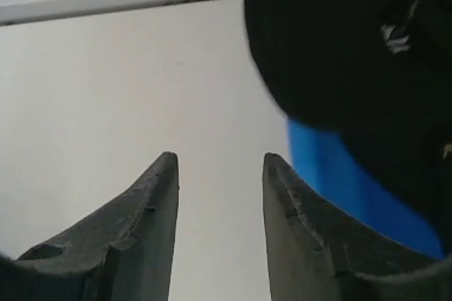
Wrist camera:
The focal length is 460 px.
What's the approach-axis offset to the black cap located at 375,38 from the fingertips?
A) 3.6 cm B) 7.5 cm C) 15.9 cm
C)
Which side would I find the black cap located at 375,38 on relative to my fingers, left or right?
A) left B) right
B)
